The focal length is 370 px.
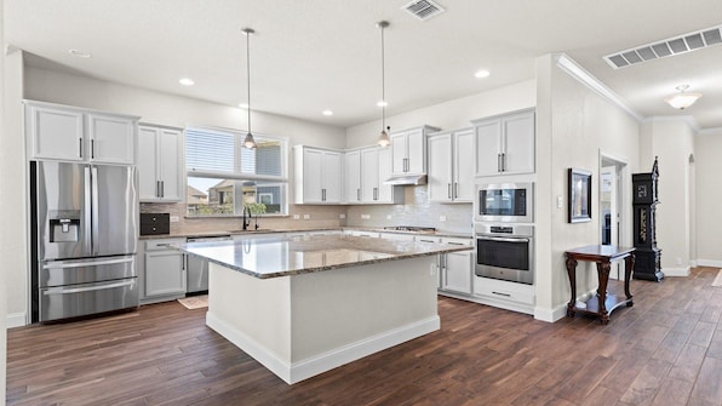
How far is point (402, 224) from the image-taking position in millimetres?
6662

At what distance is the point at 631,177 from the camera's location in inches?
249

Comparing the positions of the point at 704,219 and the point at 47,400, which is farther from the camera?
the point at 704,219

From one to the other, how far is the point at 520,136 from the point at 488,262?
160cm

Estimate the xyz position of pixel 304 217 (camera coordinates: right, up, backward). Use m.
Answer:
(-1.08, -0.28, -7.09)

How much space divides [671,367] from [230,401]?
3.31 m

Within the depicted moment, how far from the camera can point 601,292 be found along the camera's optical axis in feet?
13.1

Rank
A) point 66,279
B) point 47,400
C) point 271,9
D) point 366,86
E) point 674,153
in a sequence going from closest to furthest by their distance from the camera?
point 47,400 → point 271,9 → point 66,279 → point 366,86 → point 674,153

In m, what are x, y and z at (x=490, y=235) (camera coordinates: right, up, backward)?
(1.64, -0.42, -4.67)

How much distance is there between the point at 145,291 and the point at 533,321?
4.76m

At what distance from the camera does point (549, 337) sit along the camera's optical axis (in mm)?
3533

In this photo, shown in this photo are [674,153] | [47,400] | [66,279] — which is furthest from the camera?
[674,153]

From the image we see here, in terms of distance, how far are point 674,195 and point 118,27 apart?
8.68m

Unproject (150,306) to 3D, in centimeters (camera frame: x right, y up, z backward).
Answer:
(-271, -133, -477)

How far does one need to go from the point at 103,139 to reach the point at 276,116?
2899 millimetres

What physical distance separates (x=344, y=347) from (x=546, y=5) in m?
3.27

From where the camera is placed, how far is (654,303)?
4713mm

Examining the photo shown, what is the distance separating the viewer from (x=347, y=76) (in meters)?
4.82

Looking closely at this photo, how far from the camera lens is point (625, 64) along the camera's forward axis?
4.28m

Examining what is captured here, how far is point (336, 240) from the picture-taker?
4043 mm

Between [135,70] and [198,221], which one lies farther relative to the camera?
[198,221]

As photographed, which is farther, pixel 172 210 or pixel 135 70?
pixel 172 210

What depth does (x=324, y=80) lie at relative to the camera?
4970 mm
